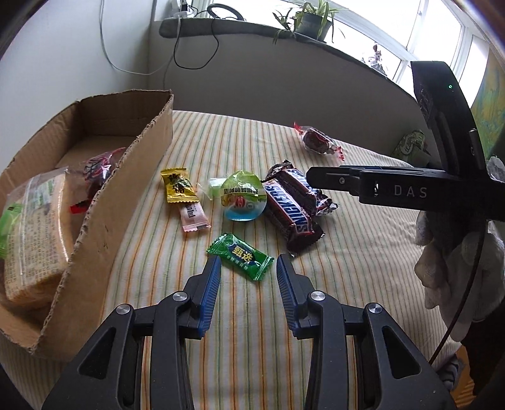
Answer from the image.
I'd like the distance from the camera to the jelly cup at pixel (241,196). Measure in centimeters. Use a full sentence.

The camera is separated from the jelly cup at pixel (241,196) by 16.0 centimeters.

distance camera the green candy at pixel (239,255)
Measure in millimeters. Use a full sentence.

The distance between the lens and the green candy at pixel (239,255) is 141 millimeters.

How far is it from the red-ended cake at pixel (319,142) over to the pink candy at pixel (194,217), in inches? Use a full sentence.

As the crow flies, the red-ended cake at pixel (319,142) to the pink candy at pixel (194,217) is 7.9 inches.

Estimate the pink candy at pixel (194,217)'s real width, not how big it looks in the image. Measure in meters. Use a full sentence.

The span of the pink candy at pixel (194,217) from edge to edge is 0.021 meters.

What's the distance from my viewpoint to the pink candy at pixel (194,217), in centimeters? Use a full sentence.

Along the camera's viewing axis, the pink candy at pixel (194,217) is 15.5 centimeters out.

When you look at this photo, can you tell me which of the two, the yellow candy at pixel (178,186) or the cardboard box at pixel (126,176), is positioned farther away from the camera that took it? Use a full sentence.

Ranking the yellow candy at pixel (178,186) and the cardboard box at pixel (126,176) by depth, the farther comes out as the yellow candy.

